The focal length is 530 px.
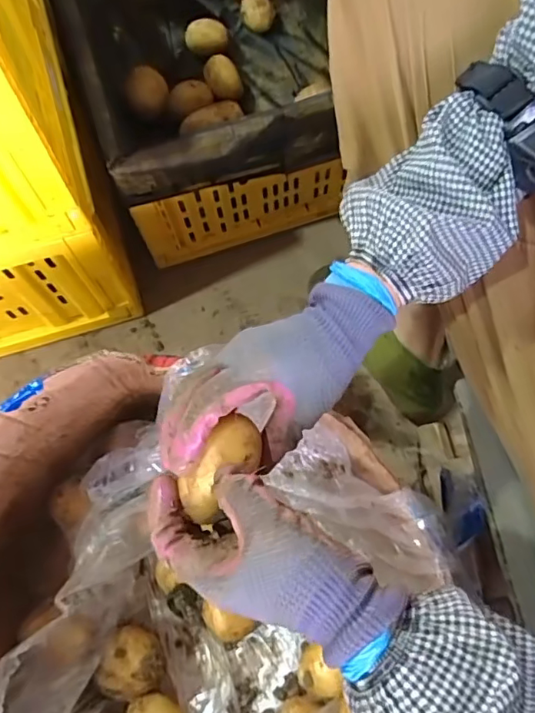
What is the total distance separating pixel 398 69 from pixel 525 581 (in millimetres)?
433

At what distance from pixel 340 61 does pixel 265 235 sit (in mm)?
373

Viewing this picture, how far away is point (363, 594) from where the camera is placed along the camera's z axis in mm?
277

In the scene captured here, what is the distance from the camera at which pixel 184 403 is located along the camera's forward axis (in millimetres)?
328

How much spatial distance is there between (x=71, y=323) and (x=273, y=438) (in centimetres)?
48.0

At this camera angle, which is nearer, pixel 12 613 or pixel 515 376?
pixel 515 376

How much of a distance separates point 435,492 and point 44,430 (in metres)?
0.453

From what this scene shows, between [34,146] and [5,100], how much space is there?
51 mm

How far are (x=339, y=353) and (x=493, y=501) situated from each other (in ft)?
0.845

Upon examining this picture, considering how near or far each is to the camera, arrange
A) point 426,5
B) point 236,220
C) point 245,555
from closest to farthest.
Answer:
point 245,555 < point 426,5 < point 236,220

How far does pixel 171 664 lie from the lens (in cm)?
60.1

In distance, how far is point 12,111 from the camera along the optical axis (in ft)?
1.332

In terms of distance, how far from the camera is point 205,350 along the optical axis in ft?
1.492

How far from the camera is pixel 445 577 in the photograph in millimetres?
387

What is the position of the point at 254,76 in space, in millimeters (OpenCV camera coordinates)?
(-23, -478, 911)

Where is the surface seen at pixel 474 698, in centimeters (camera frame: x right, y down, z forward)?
(9.8, 16.1, 25.1)

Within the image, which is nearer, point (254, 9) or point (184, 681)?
point (184, 681)

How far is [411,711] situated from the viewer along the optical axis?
251 mm

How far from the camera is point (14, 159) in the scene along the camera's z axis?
452 mm

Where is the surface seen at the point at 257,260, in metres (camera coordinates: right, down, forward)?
(-0.014, -0.144, 0.794)

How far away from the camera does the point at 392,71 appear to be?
1.313ft

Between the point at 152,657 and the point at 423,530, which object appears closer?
the point at 423,530

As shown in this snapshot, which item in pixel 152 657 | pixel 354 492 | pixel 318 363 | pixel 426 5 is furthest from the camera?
pixel 152 657
